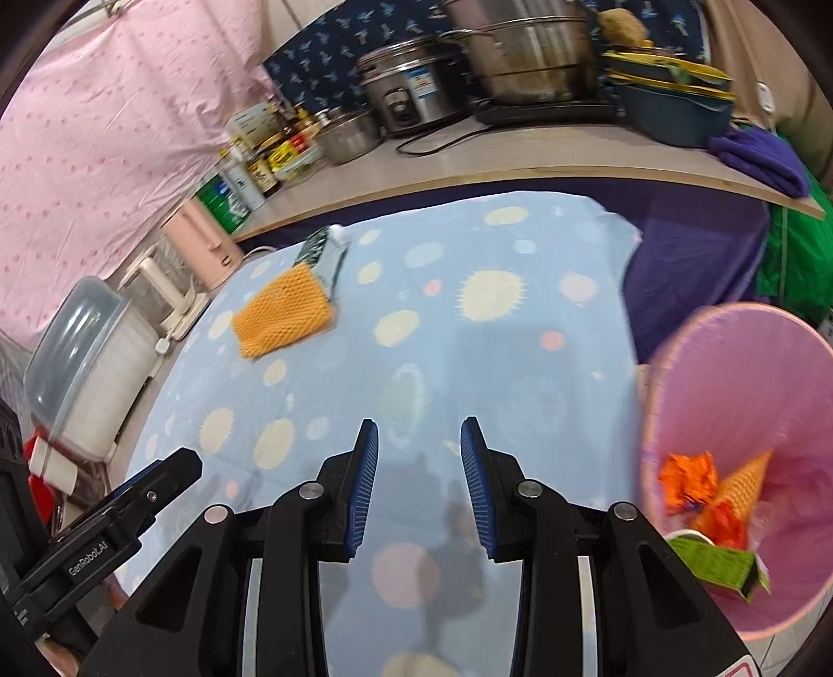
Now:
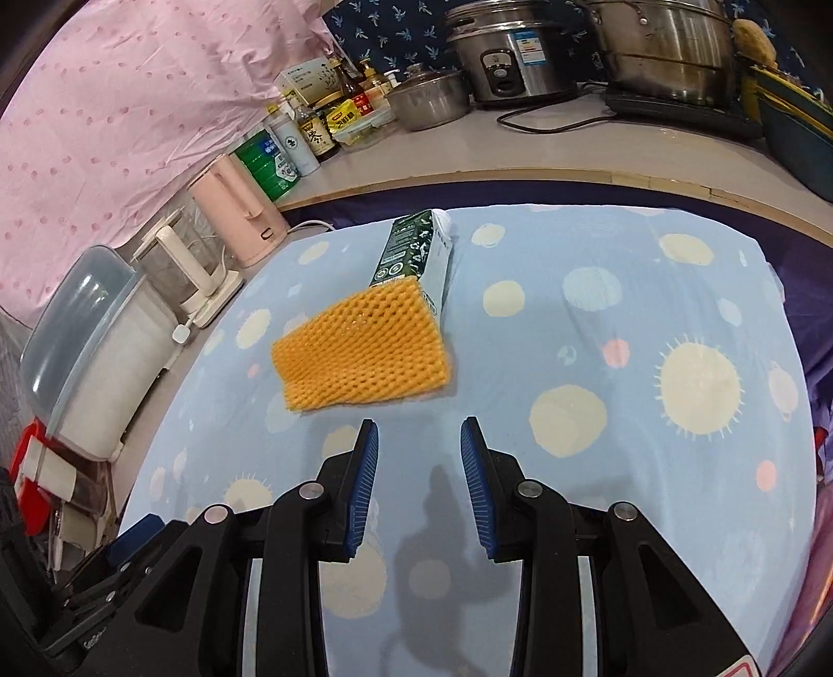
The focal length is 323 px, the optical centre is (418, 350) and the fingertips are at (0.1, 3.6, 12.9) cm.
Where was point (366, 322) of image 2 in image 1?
[283, 292]
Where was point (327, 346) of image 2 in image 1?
[264, 311]
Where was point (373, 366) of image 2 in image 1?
[289, 318]
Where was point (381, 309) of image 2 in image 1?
[290, 283]
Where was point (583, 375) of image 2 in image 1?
[410, 304]
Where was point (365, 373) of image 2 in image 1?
[286, 323]
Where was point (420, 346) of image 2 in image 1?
[312, 300]
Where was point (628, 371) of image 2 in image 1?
[438, 295]
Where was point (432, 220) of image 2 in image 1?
[328, 232]
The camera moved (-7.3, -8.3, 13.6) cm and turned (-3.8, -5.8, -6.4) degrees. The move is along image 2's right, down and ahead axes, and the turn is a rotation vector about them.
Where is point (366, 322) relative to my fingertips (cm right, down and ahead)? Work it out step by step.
Match in image 1: (283, 292)
Lens distortion: too large to triangulate
Depth ~ 20.2 cm
Right of the camera = (x - centre x) * depth / focal length = (366 - 418) * 20.2 / 323 = -3.3 cm
Down from the camera = (y - centre y) * depth / focal length = (322 - 350) * 20.2 / 323 = -1.8 cm
From the fingertips = (right, down, depth) - fingertips = (-3.3, -1.8, 20.2) - (0.1, 3.6, 12.9) = (-3.4, -5.4, 7.3) cm
Would the fingertips close on that exact spot? no
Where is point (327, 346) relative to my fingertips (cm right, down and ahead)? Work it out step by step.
Match in image 1: (264, 311)
Lens distortion: too large to triangulate
Depth ~ 21.7 cm
Right of the camera ~ -6.3 cm
Down from the camera ~ -0.3 cm
From the fingertips = (right, down, depth) - fingertips = (-6.3, -0.3, 21.7) - (0.1, 3.6, 12.9) = (-6.4, -3.9, 8.8) cm
Would the fingertips close on that exact spot? no
